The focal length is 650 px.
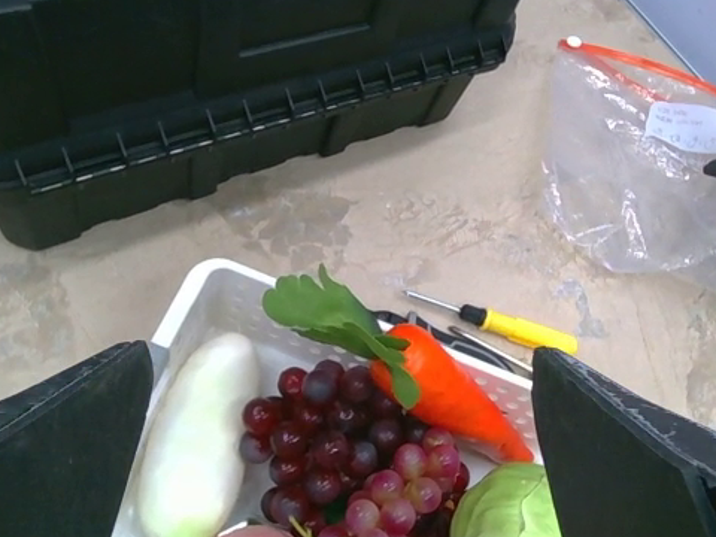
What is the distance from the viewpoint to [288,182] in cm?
52.9

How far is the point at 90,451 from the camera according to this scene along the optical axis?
0.117m

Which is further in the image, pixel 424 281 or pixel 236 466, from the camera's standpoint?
pixel 424 281

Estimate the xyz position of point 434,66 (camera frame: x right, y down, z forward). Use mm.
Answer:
(57, -150, 473)

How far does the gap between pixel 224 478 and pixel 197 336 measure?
8.9 cm

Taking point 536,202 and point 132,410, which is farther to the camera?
point 536,202

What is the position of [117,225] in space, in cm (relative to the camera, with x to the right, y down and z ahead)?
(-17.7, -3.1, 47.4)

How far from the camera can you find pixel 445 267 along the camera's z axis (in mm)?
530

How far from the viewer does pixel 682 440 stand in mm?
89

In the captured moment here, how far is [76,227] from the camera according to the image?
0.445 meters

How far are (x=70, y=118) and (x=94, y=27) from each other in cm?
5.9

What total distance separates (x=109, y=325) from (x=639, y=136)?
547mm

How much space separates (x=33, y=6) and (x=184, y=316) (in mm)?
172

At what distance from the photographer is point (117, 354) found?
13.2 centimetres

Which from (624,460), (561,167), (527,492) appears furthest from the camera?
(561,167)

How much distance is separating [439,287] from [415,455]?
0.632 feet

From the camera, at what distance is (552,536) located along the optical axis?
31.7cm

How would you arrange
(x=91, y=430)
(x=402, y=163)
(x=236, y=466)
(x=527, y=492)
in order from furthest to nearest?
(x=402, y=163) > (x=236, y=466) > (x=527, y=492) > (x=91, y=430)

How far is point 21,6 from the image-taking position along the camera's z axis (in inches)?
11.30

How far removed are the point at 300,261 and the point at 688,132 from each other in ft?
1.543

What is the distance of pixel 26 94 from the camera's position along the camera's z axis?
320mm

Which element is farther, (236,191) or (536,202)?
(536,202)

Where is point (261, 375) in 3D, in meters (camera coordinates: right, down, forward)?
(-0.065, 0.072, 0.439)
